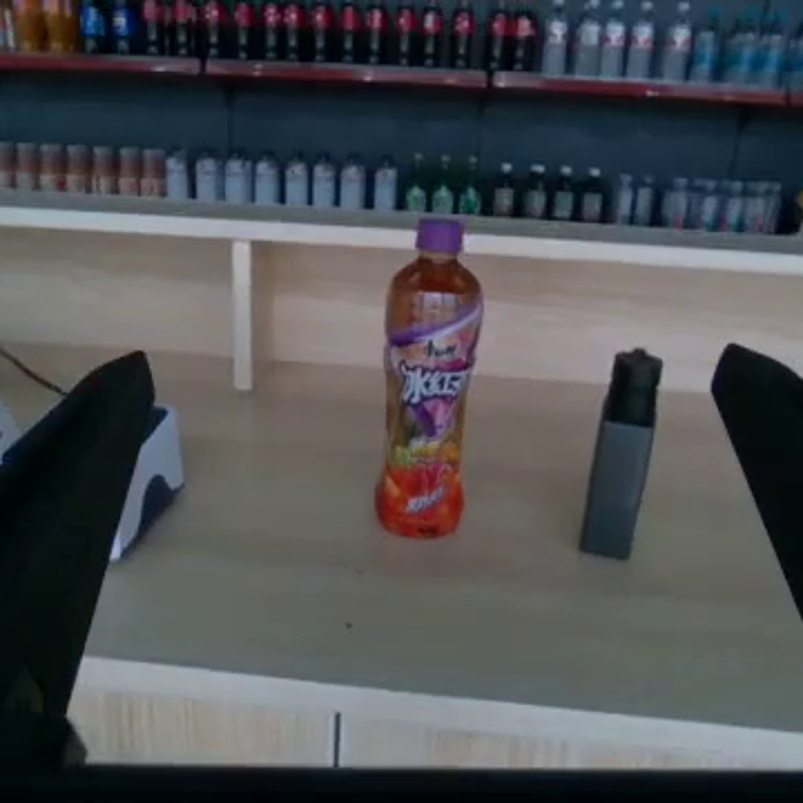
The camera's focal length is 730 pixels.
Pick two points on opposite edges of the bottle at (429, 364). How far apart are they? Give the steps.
Physical size ≈ 21.2 cm
Edge pixels: (412, 537), (443, 222)
Size in the image = √((443 − 412)² + (537 − 222)²) = 317 px
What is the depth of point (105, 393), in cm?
10.3
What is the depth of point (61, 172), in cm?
223.1
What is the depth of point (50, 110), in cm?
234.4
